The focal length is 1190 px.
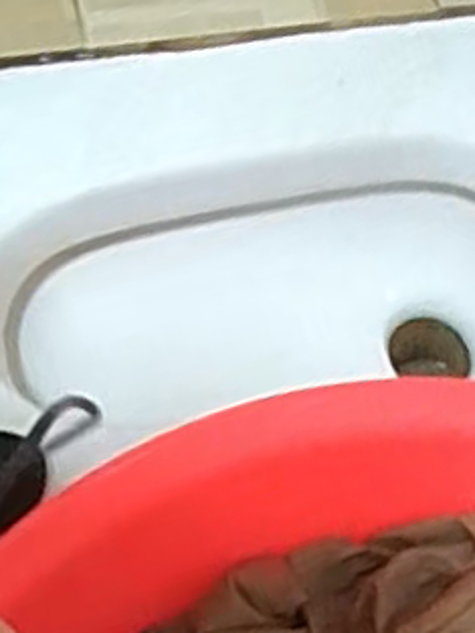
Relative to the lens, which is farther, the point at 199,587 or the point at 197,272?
the point at 197,272

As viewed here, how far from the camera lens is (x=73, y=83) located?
942mm

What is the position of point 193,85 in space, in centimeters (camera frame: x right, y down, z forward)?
(-3.6, -18.6, 94.5)

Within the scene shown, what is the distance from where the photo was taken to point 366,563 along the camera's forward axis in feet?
2.21

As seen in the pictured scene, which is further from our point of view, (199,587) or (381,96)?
(381,96)

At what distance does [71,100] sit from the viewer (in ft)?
3.07

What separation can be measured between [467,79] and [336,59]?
0.11 m

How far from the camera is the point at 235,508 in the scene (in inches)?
24.22

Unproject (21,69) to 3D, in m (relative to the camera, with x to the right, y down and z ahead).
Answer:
(-0.173, -0.198, 0.944)

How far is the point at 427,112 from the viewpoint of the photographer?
0.93m

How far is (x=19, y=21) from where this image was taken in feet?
3.16

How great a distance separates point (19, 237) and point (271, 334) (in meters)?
0.25

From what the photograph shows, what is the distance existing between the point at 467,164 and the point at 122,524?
483 millimetres

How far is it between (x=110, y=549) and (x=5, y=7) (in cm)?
54.9

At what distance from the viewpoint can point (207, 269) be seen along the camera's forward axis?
1.00 metres

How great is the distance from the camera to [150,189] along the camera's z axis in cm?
90.9

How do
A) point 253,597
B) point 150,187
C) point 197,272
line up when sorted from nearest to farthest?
1. point 253,597
2. point 150,187
3. point 197,272

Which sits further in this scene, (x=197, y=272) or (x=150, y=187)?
(x=197, y=272)

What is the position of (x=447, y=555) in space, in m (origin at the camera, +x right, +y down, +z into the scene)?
(0.113, 0.127, 0.646)

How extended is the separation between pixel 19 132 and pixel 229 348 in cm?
26.2

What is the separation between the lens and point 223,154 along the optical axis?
0.92 meters

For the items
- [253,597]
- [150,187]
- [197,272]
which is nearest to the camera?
[253,597]

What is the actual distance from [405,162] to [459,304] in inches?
5.62
